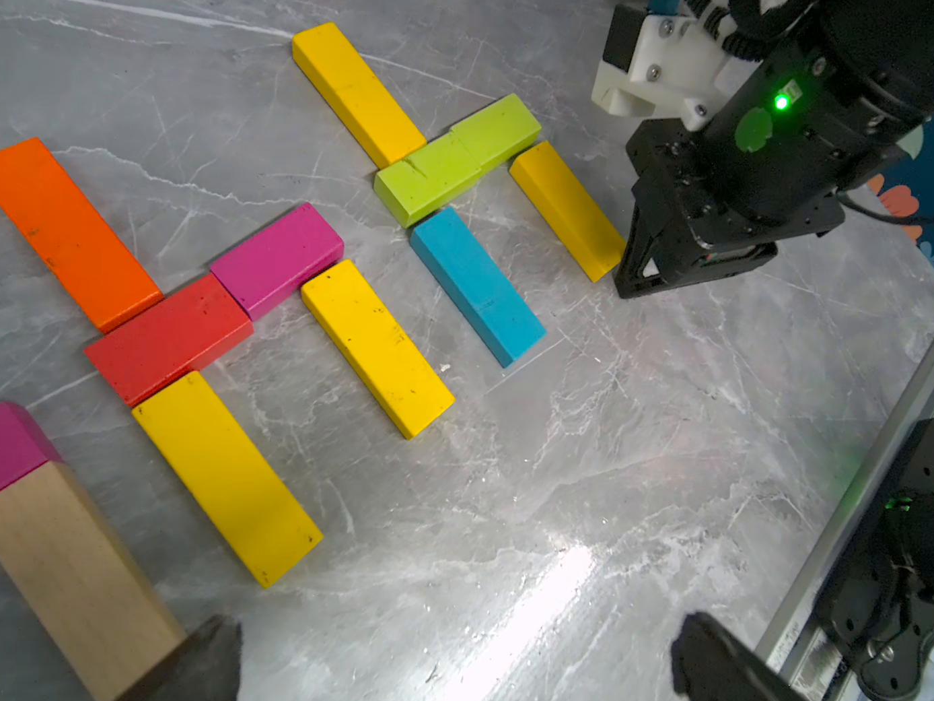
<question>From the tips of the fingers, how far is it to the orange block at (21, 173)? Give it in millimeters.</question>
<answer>The distance separating the orange block at (21, 173) from the fingertips is 265 mm.</answer>
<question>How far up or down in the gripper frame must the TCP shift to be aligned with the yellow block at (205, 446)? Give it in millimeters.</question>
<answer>The up/down offset of the yellow block at (205, 446) from the tool axis, in gripper coordinates, is 24 mm down.</answer>
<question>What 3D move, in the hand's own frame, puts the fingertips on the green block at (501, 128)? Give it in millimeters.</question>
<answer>The fingertips will meet the green block at (501, 128) after a gripper-frame move of 21 mm to the right, 92 mm up and 264 mm forward.</answer>
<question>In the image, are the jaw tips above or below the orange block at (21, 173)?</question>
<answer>The jaw tips appear below the orange block at (21, 173) in the image.</answer>
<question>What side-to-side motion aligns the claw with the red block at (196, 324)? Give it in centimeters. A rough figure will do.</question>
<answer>The left/right displacement of the red block at (196, 324) relative to the tool tip is 12 cm to the left.</answer>
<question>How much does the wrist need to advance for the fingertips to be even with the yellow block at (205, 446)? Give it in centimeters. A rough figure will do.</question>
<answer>The remaining forward travel before the fingers are even with the yellow block at (205, 446) is 10 cm.</answer>
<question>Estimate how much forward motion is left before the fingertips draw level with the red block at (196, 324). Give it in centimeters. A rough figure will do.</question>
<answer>The red block at (196, 324) lies ahead of the gripper tips, along the gripper axis, by 13 cm.</answer>
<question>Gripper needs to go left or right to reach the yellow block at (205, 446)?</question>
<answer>To reach the yellow block at (205, 446), the hand has to go left.</answer>
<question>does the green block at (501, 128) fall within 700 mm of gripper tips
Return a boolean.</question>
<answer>true</answer>
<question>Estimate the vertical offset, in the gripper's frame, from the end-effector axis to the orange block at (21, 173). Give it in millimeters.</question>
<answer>The up/down move of the end effector in its own frame that lines it up with the orange block at (21, 173) is 74 mm up.</answer>
